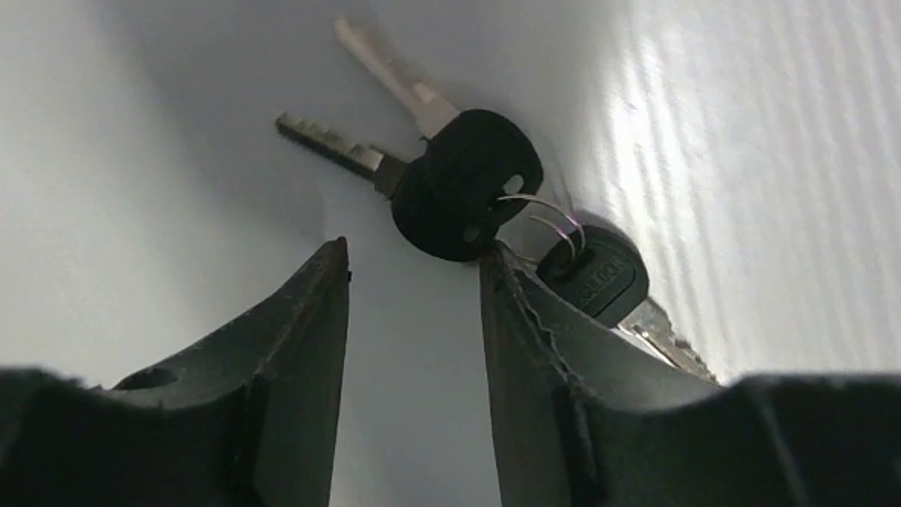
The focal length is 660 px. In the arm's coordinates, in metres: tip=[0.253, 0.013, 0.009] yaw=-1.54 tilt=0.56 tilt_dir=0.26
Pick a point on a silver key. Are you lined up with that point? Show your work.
Silver key: pixel (434, 111)
Spot straight below the gripper: (413, 249)
Gap right in the image ≈ 0.004 m
Gap up in the image ≈ 0.032 m
Image right, in the arm's axes = (cos(yaw), sin(yaw)) = (cos(-1.54), sin(-1.54)) = (0.031, -1.000)
Image up, in the arm's axes = (-sin(yaw), cos(yaw)) = (1.000, 0.031)
Move = gap right · image right + gap up · image up = 0.004 · (0.031, -1.000) + 0.032 · (1.000, 0.031) = (0.032, -0.003) m
Target = tip + move = (0.253, 0.013) + (0.032, -0.003) = (0.285, 0.010) m
Distance to move = √(0.032² + (-0.003)²) = 0.032 m
Lined up (within 0.02 m)? 0.032 ≥ 0.02, so no
